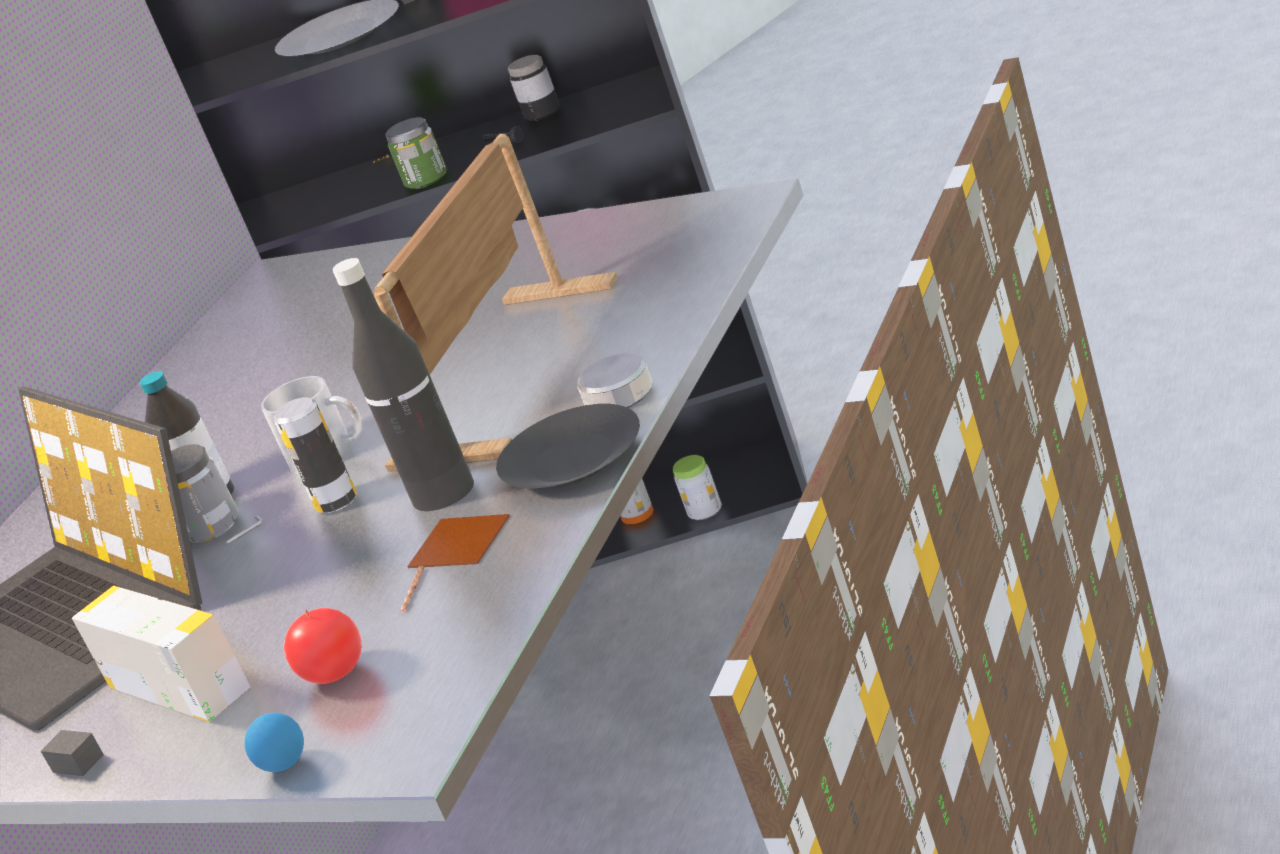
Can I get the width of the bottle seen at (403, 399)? 0.08 m
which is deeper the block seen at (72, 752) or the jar the jar
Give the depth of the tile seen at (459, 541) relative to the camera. 2.28 m
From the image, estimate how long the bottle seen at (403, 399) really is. 0.31 m
